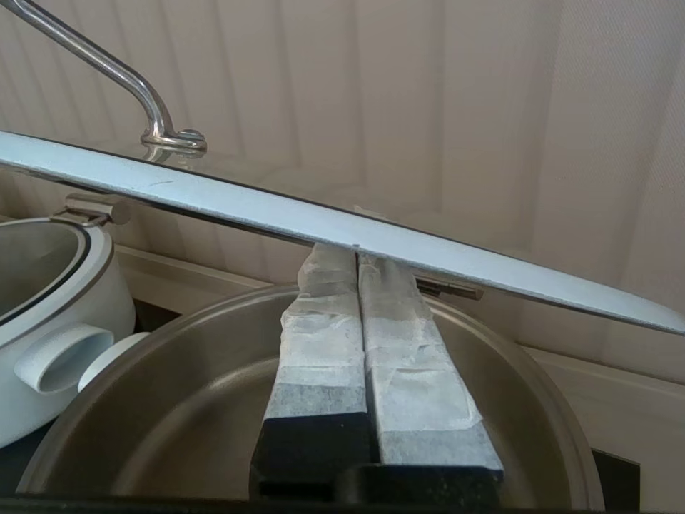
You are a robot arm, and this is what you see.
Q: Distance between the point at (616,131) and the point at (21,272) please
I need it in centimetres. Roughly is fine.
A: 66 centimeters.
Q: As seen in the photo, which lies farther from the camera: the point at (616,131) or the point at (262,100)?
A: The point at (262,100).
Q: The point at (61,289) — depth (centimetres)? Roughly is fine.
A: 44 centimeters.
